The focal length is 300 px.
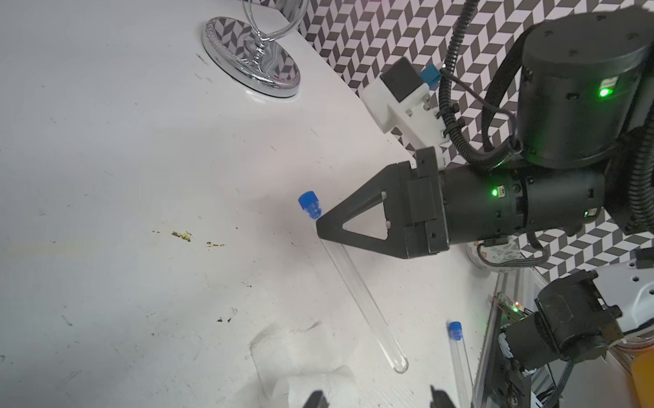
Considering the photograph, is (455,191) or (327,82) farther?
(327,82)

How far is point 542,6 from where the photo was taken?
49.0 cm

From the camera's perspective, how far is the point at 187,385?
0.211 m

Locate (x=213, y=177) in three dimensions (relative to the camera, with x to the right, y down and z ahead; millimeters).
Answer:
(-116, -24, 335)

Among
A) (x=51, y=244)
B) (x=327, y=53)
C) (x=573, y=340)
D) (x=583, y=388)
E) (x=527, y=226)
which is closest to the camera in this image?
(x=527, y=226)

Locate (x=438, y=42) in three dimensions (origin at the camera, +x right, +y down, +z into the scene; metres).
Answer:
(0.227, -0.303, 0.602)

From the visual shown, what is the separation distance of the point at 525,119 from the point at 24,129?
0.367m

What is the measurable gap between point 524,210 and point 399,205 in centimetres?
8.6

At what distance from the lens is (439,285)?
418mm

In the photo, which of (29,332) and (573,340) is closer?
(29,332)

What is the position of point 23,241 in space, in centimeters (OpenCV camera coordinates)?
(-19.8, 2.4, 22.3)

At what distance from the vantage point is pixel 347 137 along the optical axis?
54.3cm

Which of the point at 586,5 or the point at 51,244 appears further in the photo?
the point at 586,5

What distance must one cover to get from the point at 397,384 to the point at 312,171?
0.890 feet

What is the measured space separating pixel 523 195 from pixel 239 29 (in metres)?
0.479

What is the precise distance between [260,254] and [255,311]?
0.056m

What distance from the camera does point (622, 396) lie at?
48.3 cm

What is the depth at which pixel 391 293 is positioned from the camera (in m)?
0.360

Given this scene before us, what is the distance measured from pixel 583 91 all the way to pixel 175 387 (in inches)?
11.53

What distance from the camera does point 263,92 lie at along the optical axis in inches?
18.77

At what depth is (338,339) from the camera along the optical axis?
28.6 cm

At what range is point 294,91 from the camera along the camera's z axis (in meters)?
0.518

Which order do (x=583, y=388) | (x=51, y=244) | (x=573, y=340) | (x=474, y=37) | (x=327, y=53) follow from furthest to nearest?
(x=327, y=53) > (x=474, y=37) > (x=583, y=388) > (x=573, y=340) > (x=51, y=244)
